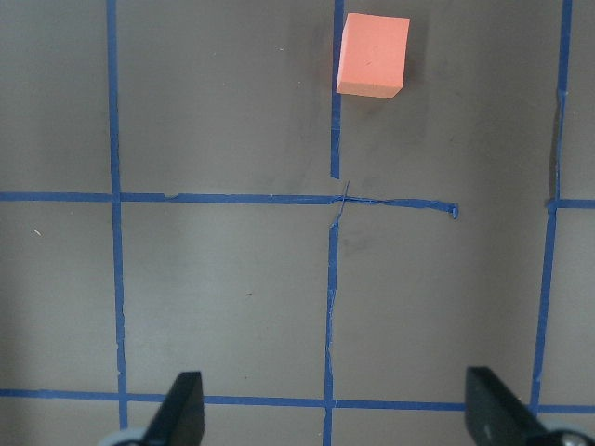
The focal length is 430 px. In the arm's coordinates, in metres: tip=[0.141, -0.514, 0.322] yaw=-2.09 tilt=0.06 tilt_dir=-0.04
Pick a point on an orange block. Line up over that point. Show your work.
Orange block: pixel (373, 54)
Where the gripper would land: (320, 259)
Gap right in the image ≈ 0.052 m
Gap up in the image ≈ 0.203 m
Image right, in the arm's axes = (cos(yaw), sin(yaw)) = (cos(-2.09), sin(-2.09)) = (-0.496, -0.868)
Image up, in the arm's axes = (-sin(yaw), cos(yaw)) = (0.868, -0.496)
Move = gap right × image right + gap up × image up = 0.052 × (-0.496, -0.868) + 0.203 × (0.868, -0.496) = (0.150, -0.146) m
New position = tip + move = (0.141, -0.514) + (0.150, -0.146) = (0.291, -0.660) m
Distance to move = √(0.150² + (-0.146)²) = 0.209 m
Already lined up (within 0.02 m)? 0.209 ≥ 0.02, so no
